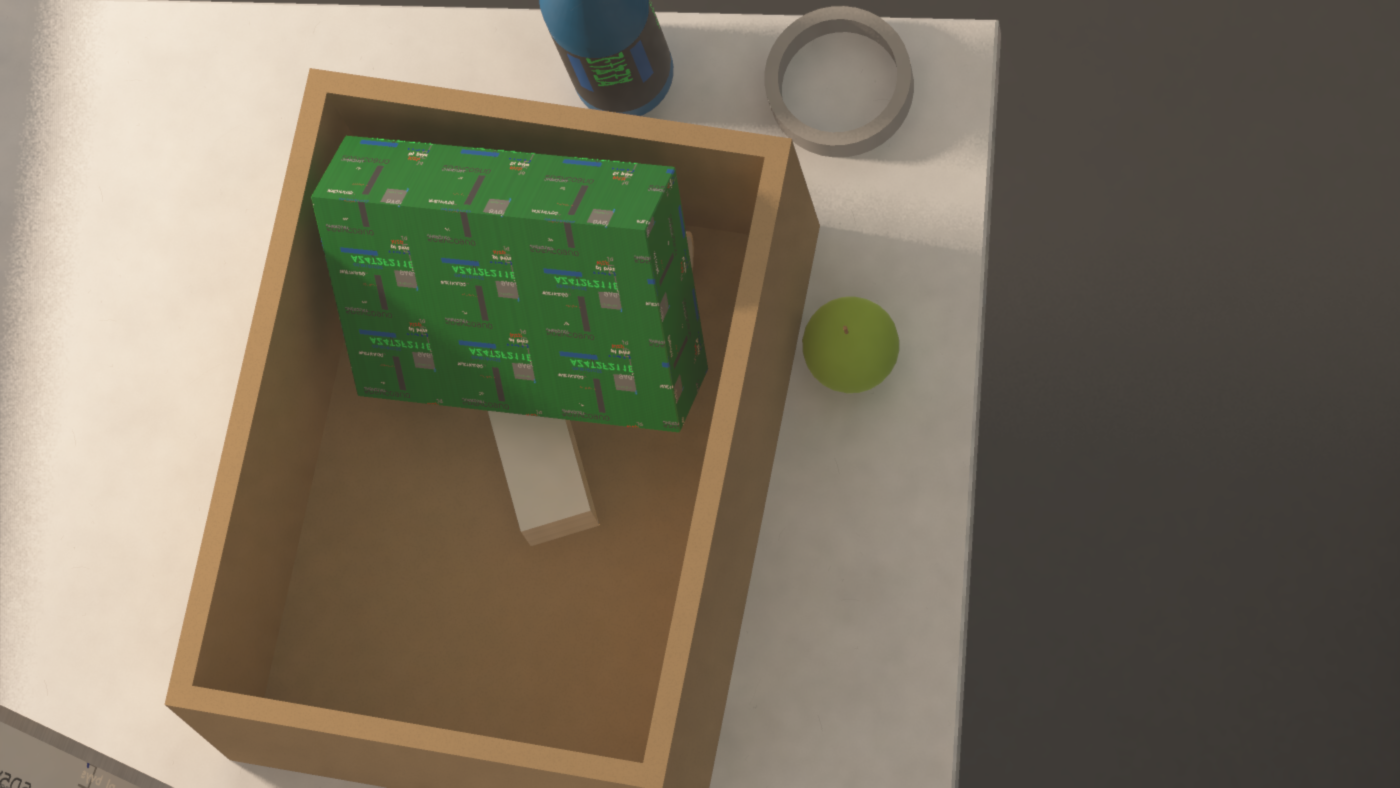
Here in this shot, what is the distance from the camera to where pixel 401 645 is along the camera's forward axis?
2803 mm

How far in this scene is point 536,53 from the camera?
290.2 cm

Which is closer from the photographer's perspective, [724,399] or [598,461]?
[724,399]

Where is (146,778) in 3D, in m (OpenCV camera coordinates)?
(-0.337, 0.234, 2.743)

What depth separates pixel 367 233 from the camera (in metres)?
2.692

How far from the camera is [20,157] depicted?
2927 mm

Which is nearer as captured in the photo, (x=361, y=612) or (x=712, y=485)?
(x=712, y=485)

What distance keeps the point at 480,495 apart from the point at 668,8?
1.047 meters

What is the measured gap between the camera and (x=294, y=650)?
9.221 feet

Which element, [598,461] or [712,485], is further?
[598,461]

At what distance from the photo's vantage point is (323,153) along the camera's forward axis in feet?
9.002

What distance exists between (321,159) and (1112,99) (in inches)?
44.73

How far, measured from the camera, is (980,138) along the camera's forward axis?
2.848m

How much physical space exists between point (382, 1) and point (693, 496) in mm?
1125

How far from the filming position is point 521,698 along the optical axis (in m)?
2.784

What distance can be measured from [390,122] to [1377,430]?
114.1cm

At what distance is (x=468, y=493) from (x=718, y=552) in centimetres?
23.3

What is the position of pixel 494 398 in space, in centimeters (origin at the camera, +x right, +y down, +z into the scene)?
(-12.6, 0.3, 275.4)

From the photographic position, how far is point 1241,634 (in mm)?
3584

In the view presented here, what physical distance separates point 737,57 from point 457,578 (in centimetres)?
38.2

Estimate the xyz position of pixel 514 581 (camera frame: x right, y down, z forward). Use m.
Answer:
(-0.116, 0.117, 2.805)
